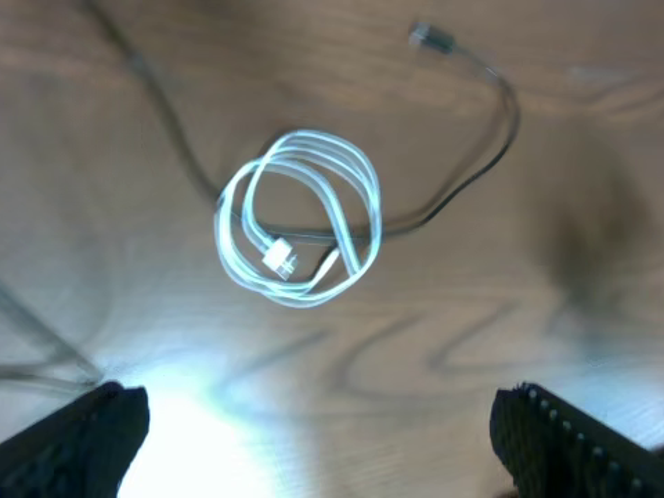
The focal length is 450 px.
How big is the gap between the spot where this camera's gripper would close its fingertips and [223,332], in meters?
0.25

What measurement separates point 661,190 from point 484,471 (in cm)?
36.5

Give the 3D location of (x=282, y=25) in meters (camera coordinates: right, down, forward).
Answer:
(-0.037, -0.166, 0.332)

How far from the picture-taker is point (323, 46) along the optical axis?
345 mm

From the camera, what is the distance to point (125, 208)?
0.30m

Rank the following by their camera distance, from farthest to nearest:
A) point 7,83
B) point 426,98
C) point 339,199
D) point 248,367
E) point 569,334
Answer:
1. point 569,334
2. point 426,98
3. point 339,199
4. point 248,367
5. point 7,83

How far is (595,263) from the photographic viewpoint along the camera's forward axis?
472mm

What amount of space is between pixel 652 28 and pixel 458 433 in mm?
473

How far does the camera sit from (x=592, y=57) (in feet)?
1.49

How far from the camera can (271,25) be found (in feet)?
1.08

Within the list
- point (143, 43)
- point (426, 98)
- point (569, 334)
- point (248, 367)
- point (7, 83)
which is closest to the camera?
point (7, 83)

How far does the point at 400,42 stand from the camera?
1.216ft

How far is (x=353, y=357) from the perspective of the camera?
369 millimetres

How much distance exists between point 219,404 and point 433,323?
19.2cm

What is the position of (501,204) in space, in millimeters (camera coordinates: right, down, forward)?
(157, -42, 420)

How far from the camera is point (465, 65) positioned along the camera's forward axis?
0.40 meters

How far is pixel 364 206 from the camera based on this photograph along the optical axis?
366 mm

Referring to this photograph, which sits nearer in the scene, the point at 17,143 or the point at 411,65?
the point at 17,143

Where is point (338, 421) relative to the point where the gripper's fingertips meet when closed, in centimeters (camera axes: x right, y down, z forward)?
(0.8, 10.7, 27.1)

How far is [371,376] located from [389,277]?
85 millimetres

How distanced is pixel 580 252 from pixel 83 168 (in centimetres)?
45.4

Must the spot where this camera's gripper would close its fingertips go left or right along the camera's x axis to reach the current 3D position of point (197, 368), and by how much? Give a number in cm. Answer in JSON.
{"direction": "left", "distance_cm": 9.4}

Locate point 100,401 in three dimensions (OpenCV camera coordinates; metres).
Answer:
(-0.044, 0.029, 0.084)

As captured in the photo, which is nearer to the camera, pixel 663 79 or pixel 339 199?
pixel 339 199

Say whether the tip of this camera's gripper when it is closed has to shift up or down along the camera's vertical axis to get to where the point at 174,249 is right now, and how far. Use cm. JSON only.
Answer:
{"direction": "up", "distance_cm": 3.3}

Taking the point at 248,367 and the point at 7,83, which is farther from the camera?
the point at 248,367

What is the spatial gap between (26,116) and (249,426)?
0.26 m
